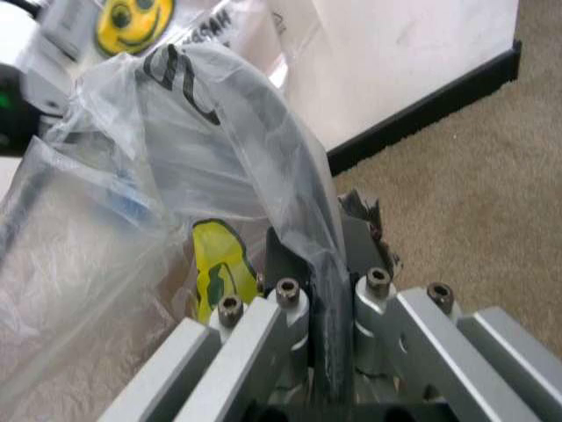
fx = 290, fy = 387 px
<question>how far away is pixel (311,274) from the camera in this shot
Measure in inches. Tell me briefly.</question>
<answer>Pixel (311,274) has a depth from the camera of 3.9 in.</answer>
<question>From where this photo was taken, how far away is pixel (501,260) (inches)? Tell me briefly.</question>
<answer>Looking through the camera, pixel (501,260) is about 15.5 in away.</answer>
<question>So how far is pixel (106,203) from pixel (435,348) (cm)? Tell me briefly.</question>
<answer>The 3D distance between pixel (106,203) and pixel (435,348) comes to 16.0 cm.</answer>
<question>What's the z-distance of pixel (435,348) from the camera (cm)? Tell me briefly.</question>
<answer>Along the camera's viewing axis, pixel (435,348) is 6.5 cm out.</answer>
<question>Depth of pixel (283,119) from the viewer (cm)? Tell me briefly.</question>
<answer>The camera sees pixel (283,119) at a depth of 10.4 cm.</answer>
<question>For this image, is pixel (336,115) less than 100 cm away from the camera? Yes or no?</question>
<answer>Yes.</answer>
